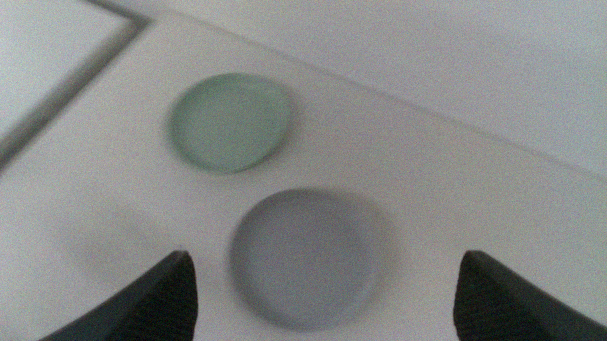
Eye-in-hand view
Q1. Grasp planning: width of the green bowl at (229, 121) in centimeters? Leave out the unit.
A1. 19.0

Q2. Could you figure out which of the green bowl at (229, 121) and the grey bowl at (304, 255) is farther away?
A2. green bowl

